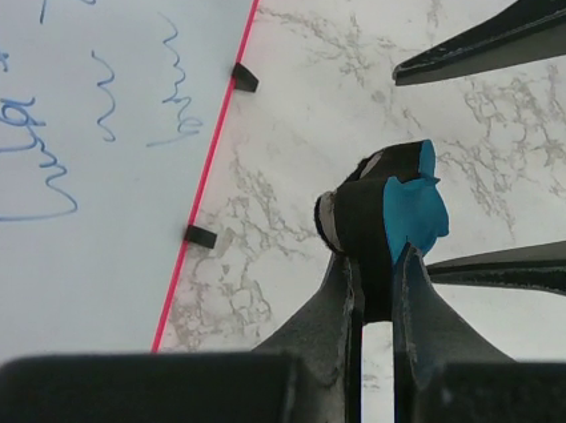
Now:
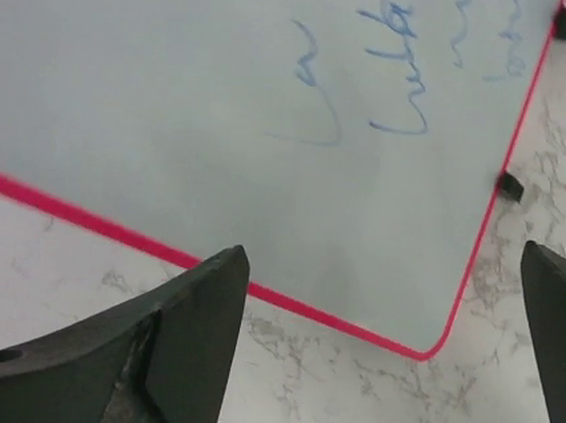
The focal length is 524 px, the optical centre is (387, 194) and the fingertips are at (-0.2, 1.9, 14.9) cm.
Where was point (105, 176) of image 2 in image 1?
out of view
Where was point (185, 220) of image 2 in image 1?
out of view
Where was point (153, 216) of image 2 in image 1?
out of view
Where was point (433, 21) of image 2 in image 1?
[67, 106]
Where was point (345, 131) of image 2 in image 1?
out of view
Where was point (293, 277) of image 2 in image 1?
out of view
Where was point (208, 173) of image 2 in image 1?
out of view
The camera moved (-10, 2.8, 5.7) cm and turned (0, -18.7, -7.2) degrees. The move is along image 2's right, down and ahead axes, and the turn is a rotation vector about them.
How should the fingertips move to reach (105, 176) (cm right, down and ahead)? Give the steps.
Same point in image 1: out of view, so can't triangulate
Depth ≈ 17.2 cm
Right of the camera = (x − centre x) × depth ÷ focal length = (105 − 387) × 17.2 ÷ 524 = -9.3 cm
Down from the camera = (y − centre y) × depth ÷ focal length = (176 − 194) × 17.2 ÷ 524 = -0.6 cm
From the fingertips = (right, down, depth) − fingertips = (-9.3, -0.6, 17.2) − (-0.2, 1.9, 14.9) = (-9.1, -2.5, 2.3) cm
Would the fingertips close on that exact spot? no
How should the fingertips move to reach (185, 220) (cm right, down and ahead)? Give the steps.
Same point in image 1: out of view, so can't triangulate
Depth ≈ 19.6 cm
Right of the camera = (x − centre x) × depth ÷ focal length = (185 − 387) × 19.6 ÷ 524 = -7.6 cm
Down from the camera = (y − centre y) × depth ÷ focal length = (220 − 194) × 19.6 ÷ 524 = 1.0 cm
From the fingertips = (right, down, depth) − fingertips = (-7.6, 1.0, 19.6) − (-0.2, 1.9, 14.9) = (-7.4, -0.9, 4.7) cm
Would the fingertips close on that exact spot? no
